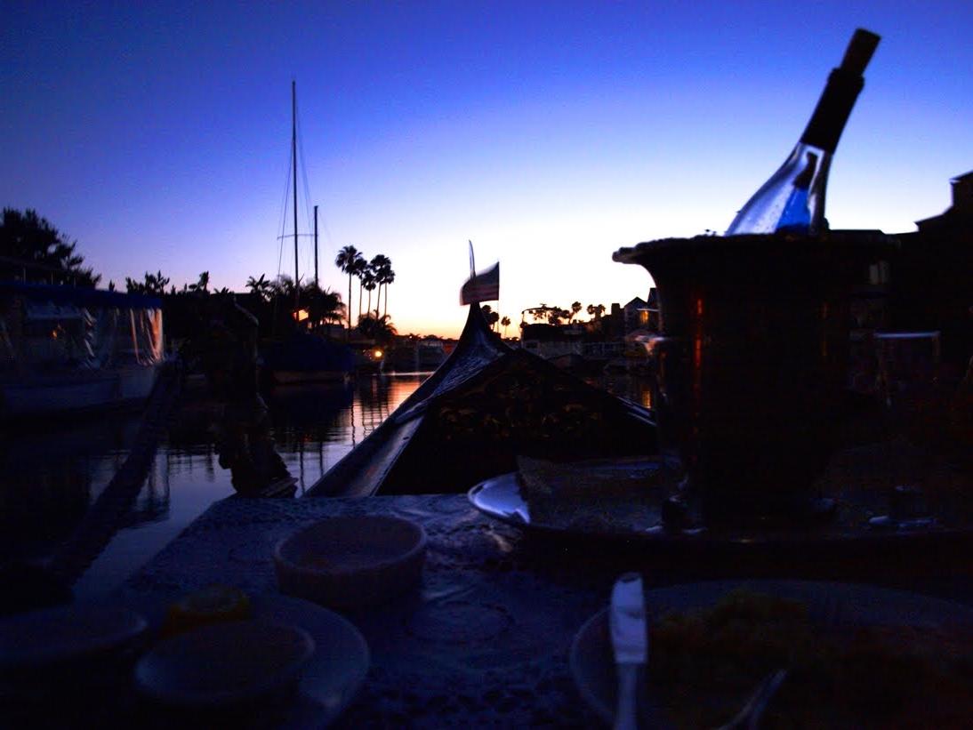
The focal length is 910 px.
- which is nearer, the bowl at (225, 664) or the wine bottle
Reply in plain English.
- Of the bowl at (225, 664) and the wine bottle, the shallower in depth is the bowl.
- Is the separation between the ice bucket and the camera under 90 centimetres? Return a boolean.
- true
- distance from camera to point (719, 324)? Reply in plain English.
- The distance between the lens and point (719, 324) is 64.2 centimetres.
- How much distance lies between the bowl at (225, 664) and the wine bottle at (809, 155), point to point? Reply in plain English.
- The wine bottle at (809, 155) lies at a distance from the bowl at (225, 664) of about 54.8 centimetres.
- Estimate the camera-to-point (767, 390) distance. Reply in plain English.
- The camera sees point (767, 390) at a depth of 63.2 centimetres.
